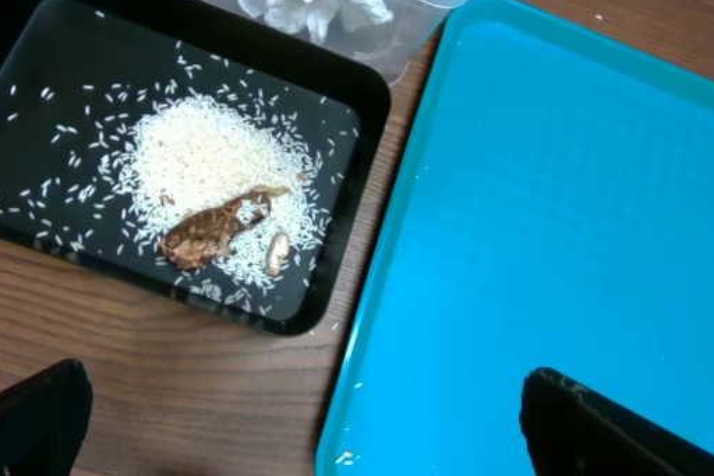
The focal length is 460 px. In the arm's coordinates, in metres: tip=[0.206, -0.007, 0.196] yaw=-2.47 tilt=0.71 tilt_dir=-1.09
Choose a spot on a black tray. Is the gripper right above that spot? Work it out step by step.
Black tray: pixel (29, 41)
Where the gripper would land: (254, 350)
Offset right in the picture: about -0.164 m
Offset up in the picture: about 0.205 m
Picture right, in the arm's axes = (cos(yaw), sin(yaw)) = (cos(-2.47), sin(-2.47)) = (-0.783, -0.622)
Picture up, in the arm's axes = (-sin(yaw), cos(yaw)) = (0.622, -0.783)
Move = offset right * picture right + offset up * picture up = -0.164 * (-0.783, -0.622) + 0.205 * (0.622, -0.783) = (0.256, -0.059) m
Goal = tip + move = (0.206, -0.007) + (0.256, -0.059) = (0.462, -0.066) m
Distance to move = sqrt(0.256^2 + (-0.059)^2) = 0.263 m
Lined up (within 0.02 m)? 0.263 >= 0.02, so no
